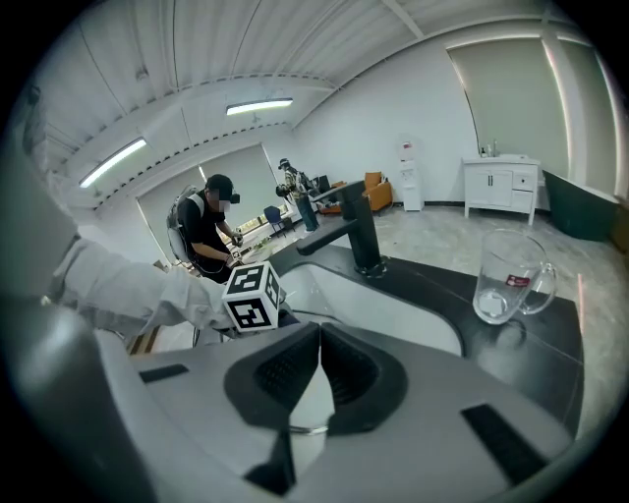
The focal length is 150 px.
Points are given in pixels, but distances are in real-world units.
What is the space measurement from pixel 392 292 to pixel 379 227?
2.231 m

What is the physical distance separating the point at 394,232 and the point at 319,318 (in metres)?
1.953

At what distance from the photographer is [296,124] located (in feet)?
11.032

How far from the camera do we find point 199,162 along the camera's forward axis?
2.674m

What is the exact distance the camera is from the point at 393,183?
263.0cm

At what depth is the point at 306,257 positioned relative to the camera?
0.483 meters

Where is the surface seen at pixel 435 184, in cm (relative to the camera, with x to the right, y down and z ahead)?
(198.7, -115.4, 202.3)

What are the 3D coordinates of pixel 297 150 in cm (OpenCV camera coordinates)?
(-66.4, -298.4, 386.5)

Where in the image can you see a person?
[211,231]

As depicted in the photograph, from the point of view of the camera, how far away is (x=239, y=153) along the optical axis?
10.432 feet

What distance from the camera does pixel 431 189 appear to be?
6.942 ft

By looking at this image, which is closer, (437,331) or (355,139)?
(437,331)

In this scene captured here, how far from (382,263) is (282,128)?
4.917m

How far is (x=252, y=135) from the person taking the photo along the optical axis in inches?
122.30

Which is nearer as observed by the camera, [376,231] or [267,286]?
[267,286]

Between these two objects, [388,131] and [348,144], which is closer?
[388,131]

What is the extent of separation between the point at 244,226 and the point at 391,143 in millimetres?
3919

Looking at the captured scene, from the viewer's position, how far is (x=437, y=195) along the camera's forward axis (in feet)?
6.863
